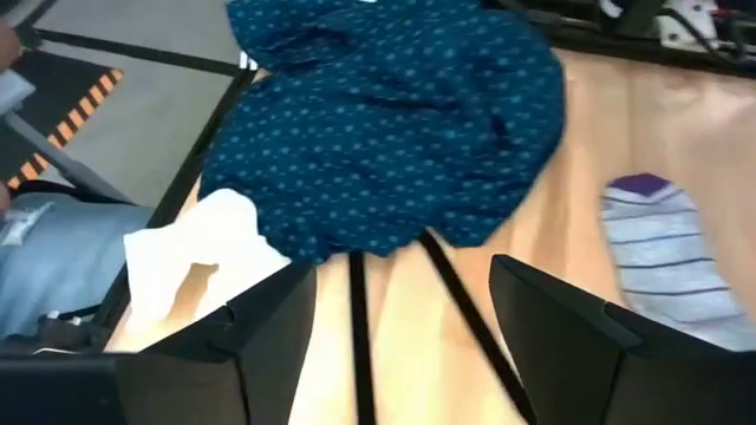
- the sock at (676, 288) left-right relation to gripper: right
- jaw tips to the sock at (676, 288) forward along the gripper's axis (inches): 6
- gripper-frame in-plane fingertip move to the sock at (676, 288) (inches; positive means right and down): (8, 4)
